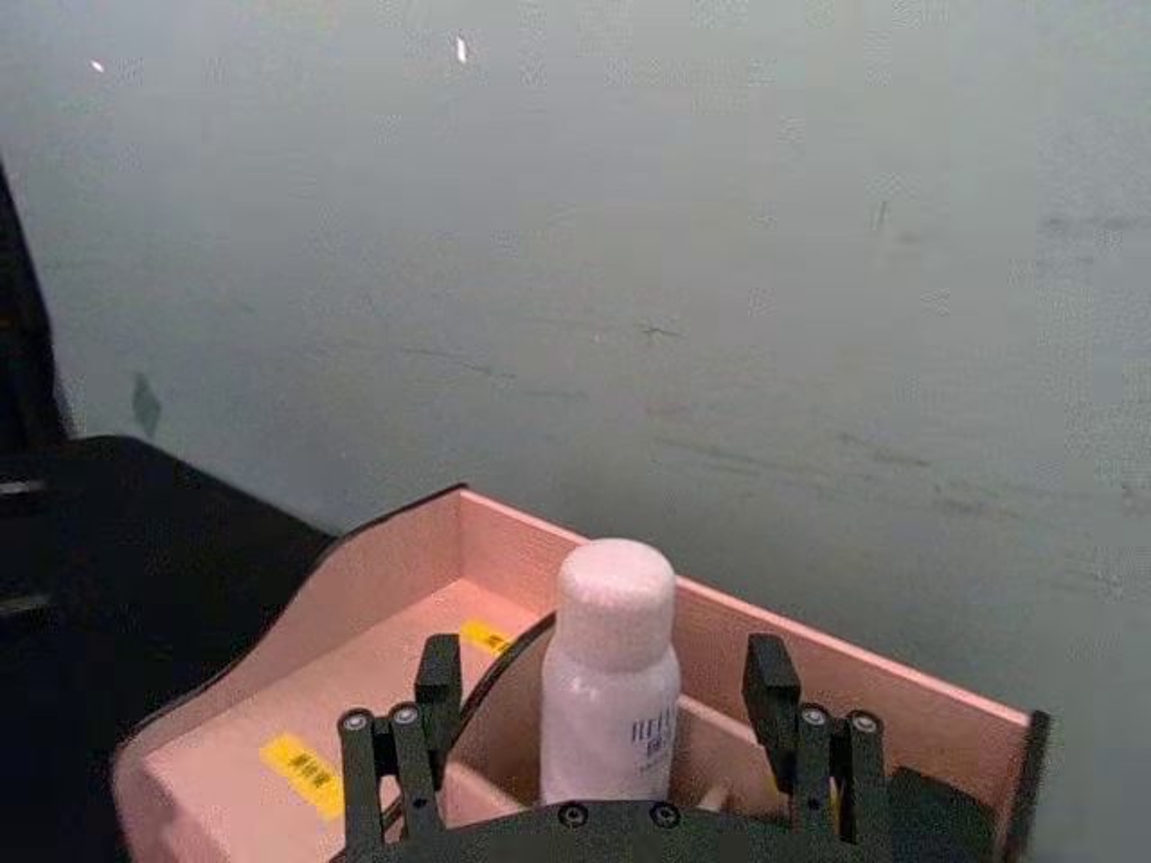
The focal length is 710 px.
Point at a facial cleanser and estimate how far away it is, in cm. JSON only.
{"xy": [608, 693], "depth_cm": 20.8}
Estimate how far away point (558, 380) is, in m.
0.423
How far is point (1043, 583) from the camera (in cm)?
30.1
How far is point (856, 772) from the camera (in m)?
0.126
